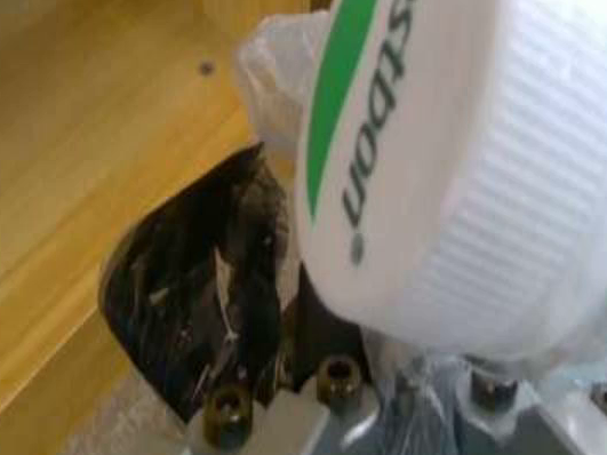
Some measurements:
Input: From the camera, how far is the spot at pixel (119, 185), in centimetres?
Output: 43.0
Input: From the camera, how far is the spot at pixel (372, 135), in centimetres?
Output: 9.7
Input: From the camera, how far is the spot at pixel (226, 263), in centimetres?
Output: 14.4
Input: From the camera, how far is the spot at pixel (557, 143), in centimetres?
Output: 7.9
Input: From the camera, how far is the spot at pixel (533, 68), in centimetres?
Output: 7.5
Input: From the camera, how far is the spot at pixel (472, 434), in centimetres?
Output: 10.1
